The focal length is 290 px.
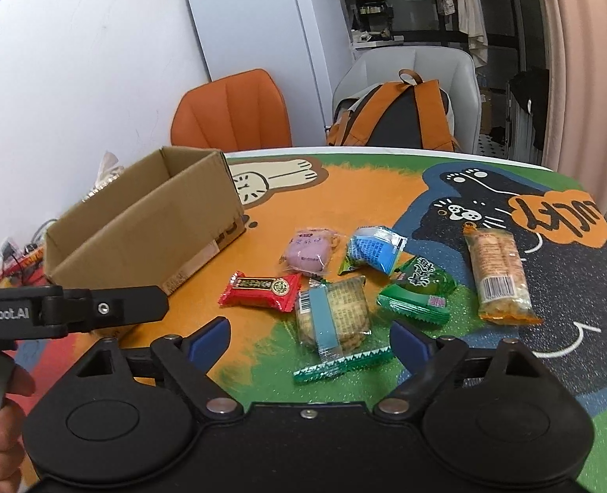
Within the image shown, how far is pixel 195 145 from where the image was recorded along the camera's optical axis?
106.6 cm

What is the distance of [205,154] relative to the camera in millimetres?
294

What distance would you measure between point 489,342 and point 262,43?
3.903 ft

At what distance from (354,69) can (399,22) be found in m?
2.417

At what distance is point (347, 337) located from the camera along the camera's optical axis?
0.589 feet

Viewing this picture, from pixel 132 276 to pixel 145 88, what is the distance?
1005mm

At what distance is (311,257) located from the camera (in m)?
0.240

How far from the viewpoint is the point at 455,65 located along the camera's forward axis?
1.947ft

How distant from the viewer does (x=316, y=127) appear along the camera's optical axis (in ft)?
3.642

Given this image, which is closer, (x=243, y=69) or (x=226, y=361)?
(x=226, y=361)

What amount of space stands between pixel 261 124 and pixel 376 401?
41.62 inches

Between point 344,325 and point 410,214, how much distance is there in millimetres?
167

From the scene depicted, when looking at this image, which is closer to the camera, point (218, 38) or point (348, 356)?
point (348, 356)

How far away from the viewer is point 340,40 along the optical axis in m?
1.061

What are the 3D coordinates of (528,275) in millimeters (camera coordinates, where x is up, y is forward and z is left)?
(-24, 197, -192)

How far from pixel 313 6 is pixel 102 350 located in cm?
115.3

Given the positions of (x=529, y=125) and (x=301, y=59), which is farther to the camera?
(x=529, y=125)

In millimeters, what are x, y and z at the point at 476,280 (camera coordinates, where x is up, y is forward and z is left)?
(-26, 194, -131)

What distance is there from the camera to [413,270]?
0.626ft

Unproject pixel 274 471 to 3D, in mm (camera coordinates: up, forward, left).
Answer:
(-38, 39, 5)

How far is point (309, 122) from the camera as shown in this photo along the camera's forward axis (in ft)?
3.624

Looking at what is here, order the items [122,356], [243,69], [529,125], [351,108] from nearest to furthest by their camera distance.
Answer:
[122,356]
[351,108]
[243,69]
[529,125]

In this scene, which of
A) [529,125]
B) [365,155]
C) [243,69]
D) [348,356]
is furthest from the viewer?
[529,125]
